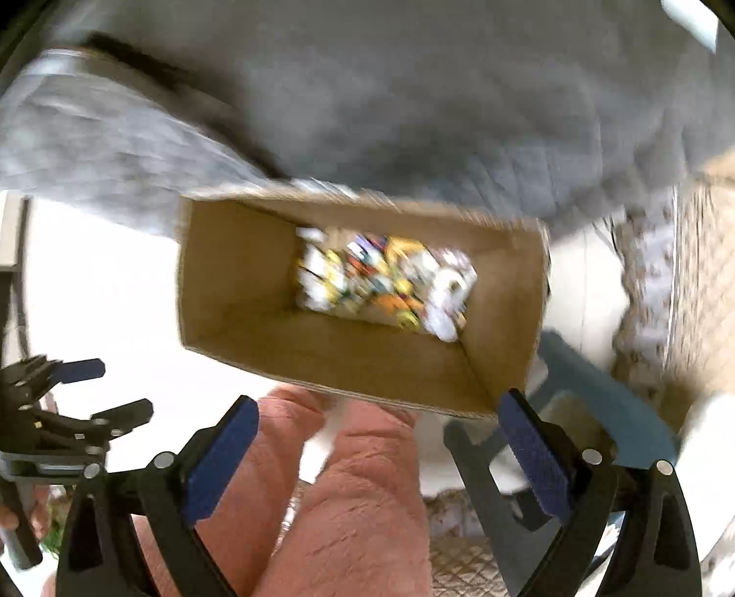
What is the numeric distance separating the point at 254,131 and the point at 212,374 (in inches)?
28.68

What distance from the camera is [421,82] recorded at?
5.65 inches

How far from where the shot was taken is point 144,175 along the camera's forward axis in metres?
0.24

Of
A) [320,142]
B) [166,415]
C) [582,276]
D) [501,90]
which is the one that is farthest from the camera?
[166,415]

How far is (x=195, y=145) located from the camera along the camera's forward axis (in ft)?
0.64

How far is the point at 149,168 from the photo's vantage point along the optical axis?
0.23 m

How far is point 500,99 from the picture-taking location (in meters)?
0.14

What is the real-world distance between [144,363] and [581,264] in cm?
124.9

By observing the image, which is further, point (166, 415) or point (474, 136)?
point (166, 415)

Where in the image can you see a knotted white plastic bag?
[444,307]

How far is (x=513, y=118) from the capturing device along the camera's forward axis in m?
0.16

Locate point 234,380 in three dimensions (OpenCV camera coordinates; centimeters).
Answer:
(-36.3, 21.7, 73.3)

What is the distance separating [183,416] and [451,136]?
100.4cm

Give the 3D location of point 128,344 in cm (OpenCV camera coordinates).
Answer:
(-80.3, 14.0, 75.8)

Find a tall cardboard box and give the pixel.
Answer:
(230, 288)

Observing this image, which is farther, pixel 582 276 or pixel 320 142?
pixel 582 276

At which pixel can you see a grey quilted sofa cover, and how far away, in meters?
[425,98], 0.161 meters

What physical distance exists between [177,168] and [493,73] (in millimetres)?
290

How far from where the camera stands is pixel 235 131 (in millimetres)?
194

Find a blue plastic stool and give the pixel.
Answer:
(595, 395)

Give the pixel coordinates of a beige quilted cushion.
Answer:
(707, 278)

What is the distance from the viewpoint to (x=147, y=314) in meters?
0.74
